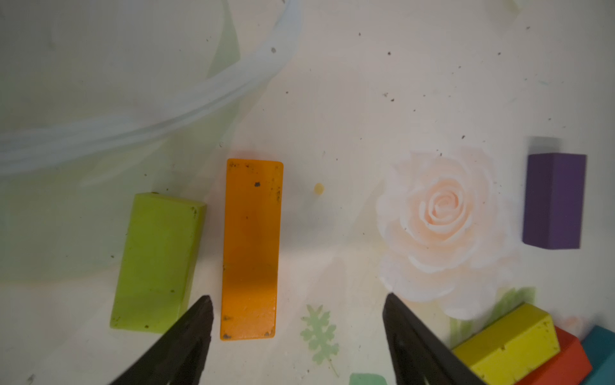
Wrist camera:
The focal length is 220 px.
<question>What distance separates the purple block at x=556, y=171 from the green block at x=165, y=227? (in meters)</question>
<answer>Roughly 0.24 meters.</answer>
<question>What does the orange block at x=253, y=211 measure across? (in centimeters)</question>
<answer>Roughly 3 centimeters.</answer>
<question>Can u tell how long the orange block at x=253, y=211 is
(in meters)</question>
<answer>I'd say 0.09 meters.</answer>
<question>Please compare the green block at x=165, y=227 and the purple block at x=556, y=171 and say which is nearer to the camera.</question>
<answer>That would be the green block.</answer>
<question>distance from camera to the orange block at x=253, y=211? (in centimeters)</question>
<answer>It's about 11 centimeters away.</answer>
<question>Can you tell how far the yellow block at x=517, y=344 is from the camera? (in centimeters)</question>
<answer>15 centimeters from the camera.</answer>
